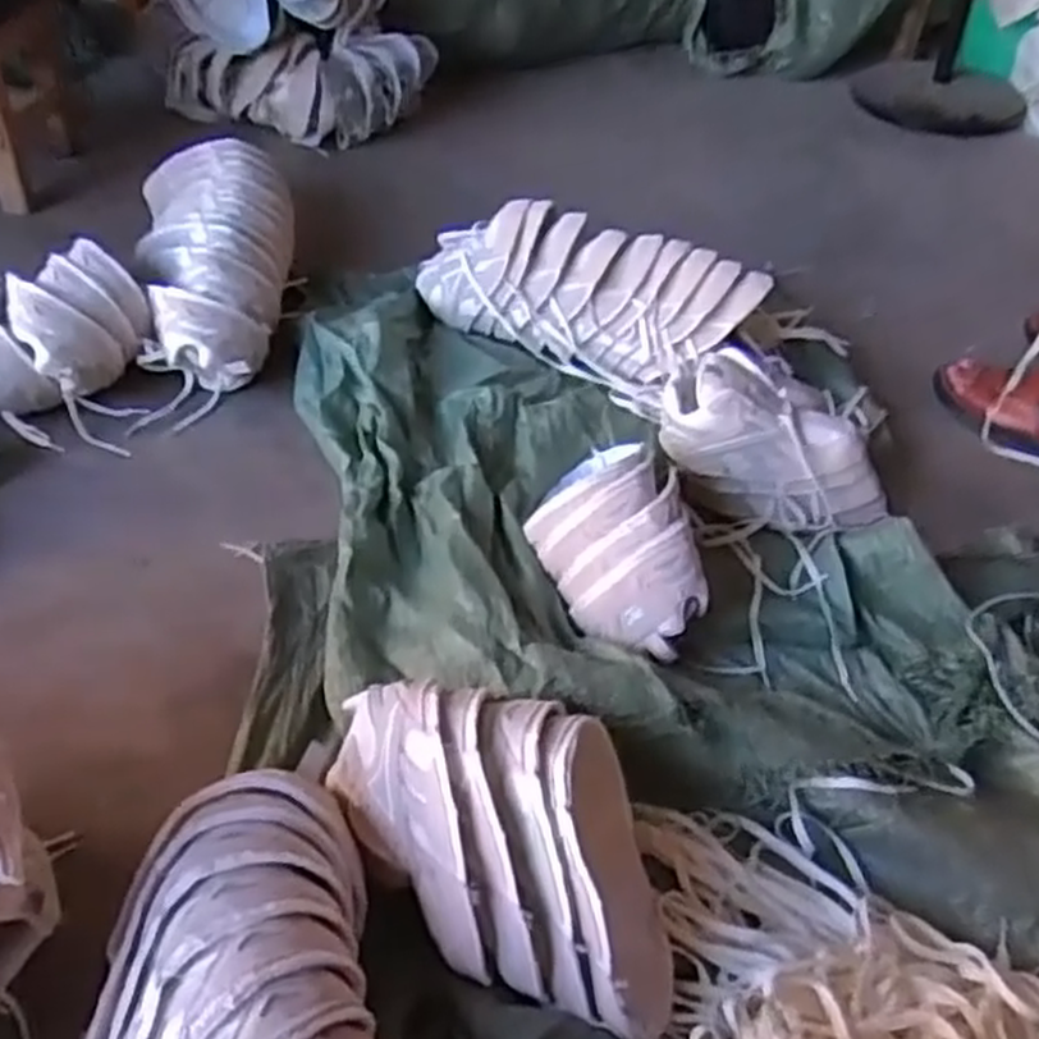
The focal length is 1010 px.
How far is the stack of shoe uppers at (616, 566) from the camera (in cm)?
97.2
